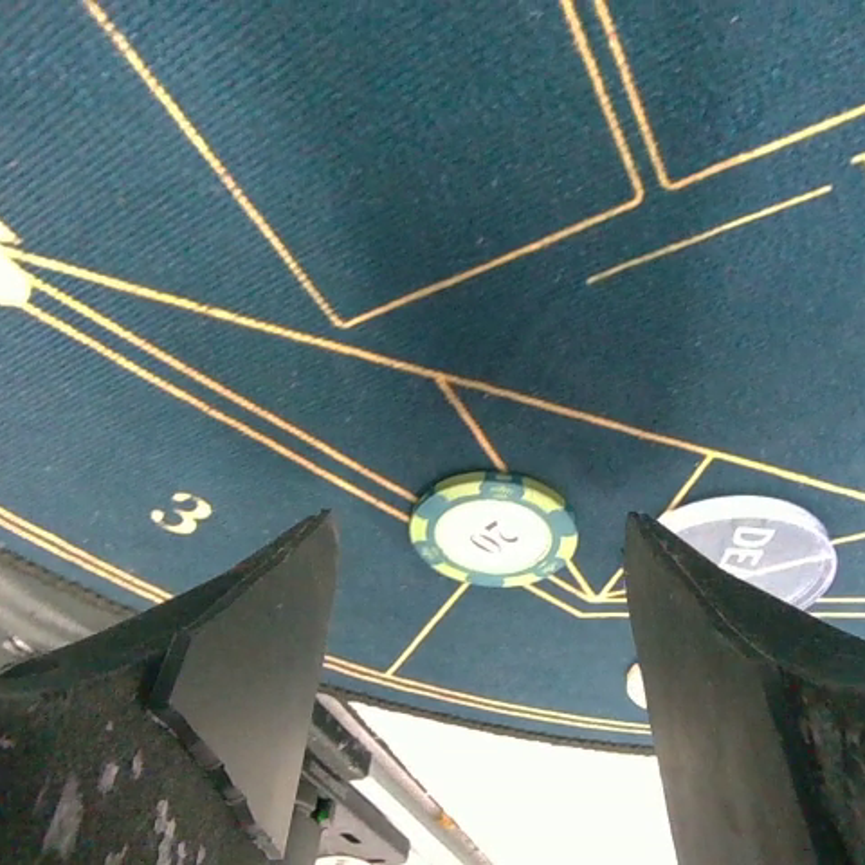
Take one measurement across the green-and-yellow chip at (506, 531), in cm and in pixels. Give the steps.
Real size: about 4.0 cm
Edge pixels: (409, 520), (577, 540)
Size in the image = sqrt((577 - 409)^2 + (540 - 520)^2) = 169 px
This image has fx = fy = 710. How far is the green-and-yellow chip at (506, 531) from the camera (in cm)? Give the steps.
Distance = focal length * real size / size in the image = 710 * 4.0 / 169 = 16.8 cm
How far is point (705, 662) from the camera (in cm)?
8.8
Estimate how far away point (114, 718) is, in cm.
6.6
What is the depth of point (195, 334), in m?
0.136
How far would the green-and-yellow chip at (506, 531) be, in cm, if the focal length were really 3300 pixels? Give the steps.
Distance = focal length * real size / size in the image = 3300 * 4.0 / 169 = 78.1 cm
